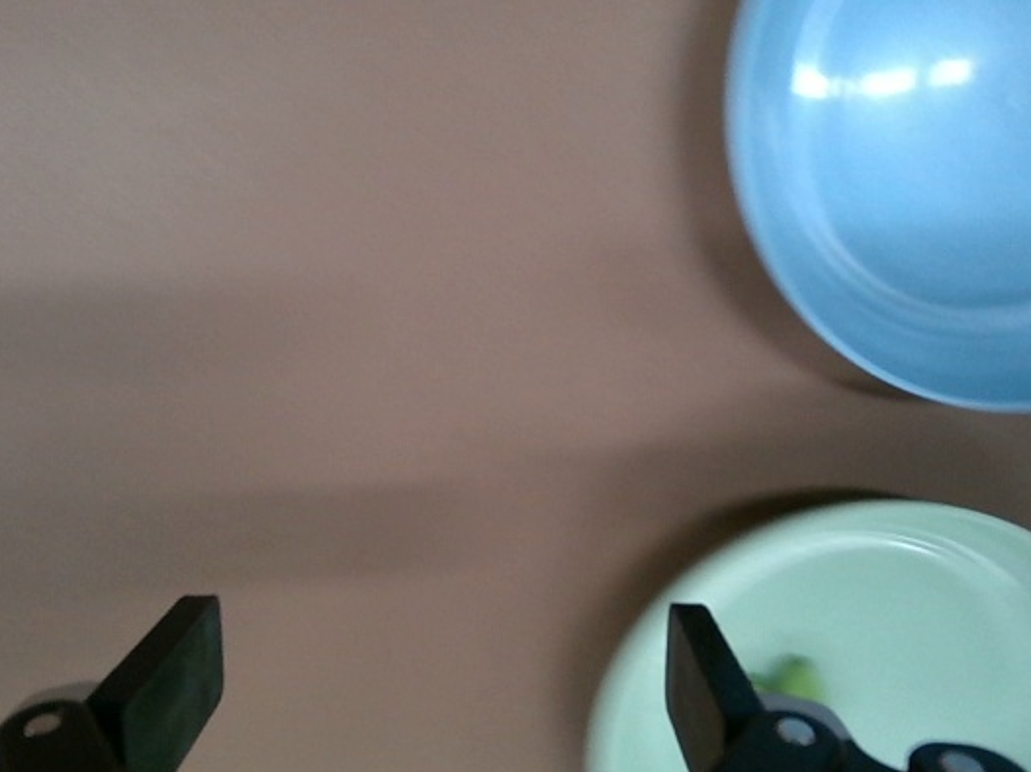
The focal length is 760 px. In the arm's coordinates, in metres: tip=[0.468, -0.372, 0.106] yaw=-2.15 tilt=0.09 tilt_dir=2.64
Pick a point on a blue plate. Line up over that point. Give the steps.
Blue plate: pixel (957, 225)
Going straight down, the gripper lands at: (462, 469)
Gap right in the picture ≈ 0.168 m
Gap up in the picture ≈ 0.083 m
Picture right, in the arm's axes = (cos(yaw), sin(yaw)) = (cos(-2.15), sin(-2.15)) = (-0.547, -0.837)
Picture up, in the arm's axes = (-sin(yaw), cos(yaw)) = (0.837, -0.547)
Move = gap right × picture right + gap up × picture up = 0.168 × (-0.547, -0.837) + 0.083 × (0.837, -0.547) = (-0.022, -0.186) m
Goal = tip + move = (0.468, -0.372) + (-0.022, -0.186) = (0.446, -0.558) m
Distance to move = √((-0.022)² + (-0.186)²) = 0.187 m
Lined up before moving (within 0.02 m)? 0.187 ≥ 0.02, so no
